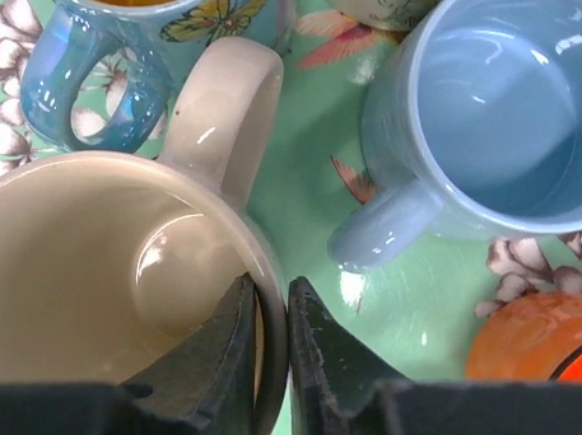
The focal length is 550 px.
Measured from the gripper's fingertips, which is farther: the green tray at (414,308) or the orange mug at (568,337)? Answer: the green tray
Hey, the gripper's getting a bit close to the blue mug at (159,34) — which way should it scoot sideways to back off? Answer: right
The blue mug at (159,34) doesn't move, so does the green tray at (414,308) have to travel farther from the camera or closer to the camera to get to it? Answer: closer
